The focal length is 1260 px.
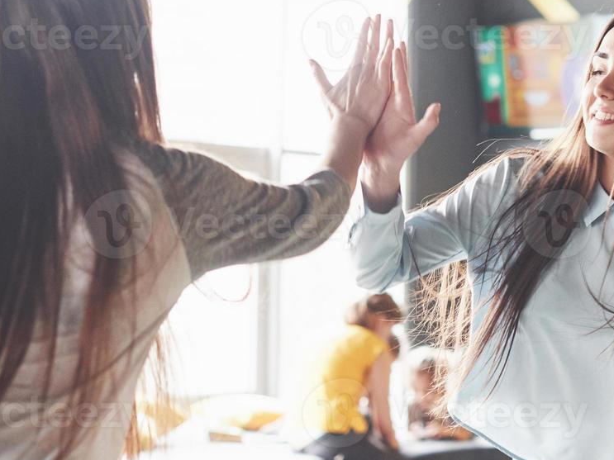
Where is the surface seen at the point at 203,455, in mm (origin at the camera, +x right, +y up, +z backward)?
(-407, -893, -5018)

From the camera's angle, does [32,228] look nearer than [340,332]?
Yes

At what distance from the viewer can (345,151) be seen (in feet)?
5.23

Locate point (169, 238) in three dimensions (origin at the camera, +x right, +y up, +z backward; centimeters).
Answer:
(-14, -1, -133)

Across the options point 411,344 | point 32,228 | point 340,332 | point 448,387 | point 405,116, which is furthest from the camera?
point 411,344

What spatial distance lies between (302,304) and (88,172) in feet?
19.3

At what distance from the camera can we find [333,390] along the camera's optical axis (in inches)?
195

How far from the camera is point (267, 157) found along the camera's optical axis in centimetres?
698

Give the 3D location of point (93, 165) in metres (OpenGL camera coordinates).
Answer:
(-0.22, 0.07, -1.30)

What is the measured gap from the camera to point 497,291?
211cm

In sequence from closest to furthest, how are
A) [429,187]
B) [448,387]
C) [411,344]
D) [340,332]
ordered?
1. [448,387]
2. [340,332]
3. [411,344]
4. [429,187]

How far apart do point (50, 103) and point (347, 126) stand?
46 centimetres

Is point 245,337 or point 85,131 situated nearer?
point 85,131

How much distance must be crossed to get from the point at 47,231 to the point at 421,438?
14.9ft

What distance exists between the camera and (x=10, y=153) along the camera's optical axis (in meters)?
1.29

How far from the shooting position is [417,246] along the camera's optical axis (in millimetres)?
2100

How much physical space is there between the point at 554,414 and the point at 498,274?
0.90ft

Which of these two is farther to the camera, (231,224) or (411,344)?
(411,344)

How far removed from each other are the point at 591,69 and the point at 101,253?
3.93ft

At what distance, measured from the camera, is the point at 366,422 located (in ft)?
16.5

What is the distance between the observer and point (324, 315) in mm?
7304

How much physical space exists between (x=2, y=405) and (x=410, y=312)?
5.92 m

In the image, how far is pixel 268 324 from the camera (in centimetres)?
701
